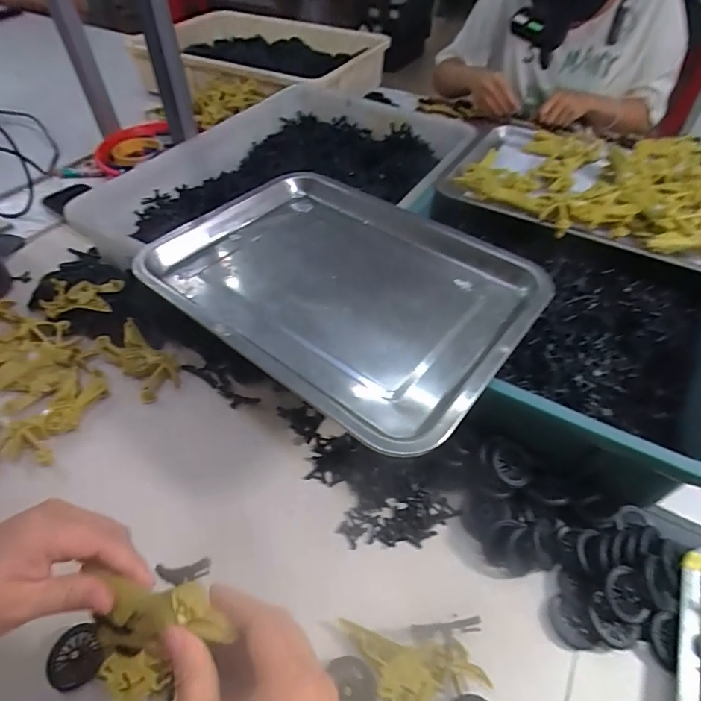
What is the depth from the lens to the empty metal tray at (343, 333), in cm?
43.9
